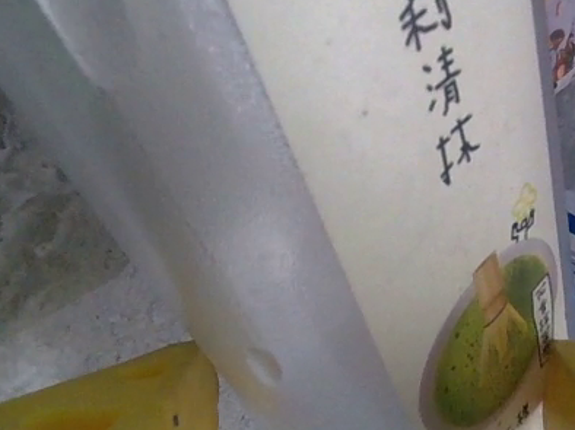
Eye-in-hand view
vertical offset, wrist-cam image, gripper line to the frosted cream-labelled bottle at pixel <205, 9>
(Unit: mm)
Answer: up by 63 mm
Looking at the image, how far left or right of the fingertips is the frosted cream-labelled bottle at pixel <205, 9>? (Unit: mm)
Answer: left by 14 mm
